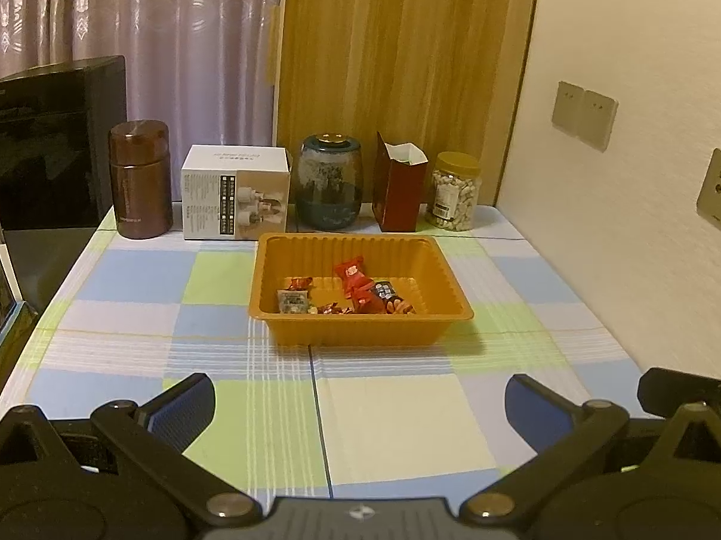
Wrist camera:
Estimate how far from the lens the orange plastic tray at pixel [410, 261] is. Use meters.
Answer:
0.710 meters
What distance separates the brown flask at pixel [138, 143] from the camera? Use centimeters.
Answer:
65.6 centimeters
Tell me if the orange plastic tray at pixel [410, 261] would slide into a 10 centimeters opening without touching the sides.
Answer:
No
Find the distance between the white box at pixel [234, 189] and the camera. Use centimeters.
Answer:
71.9 centimeters
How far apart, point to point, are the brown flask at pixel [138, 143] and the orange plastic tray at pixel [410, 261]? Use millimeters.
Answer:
492 millimeters
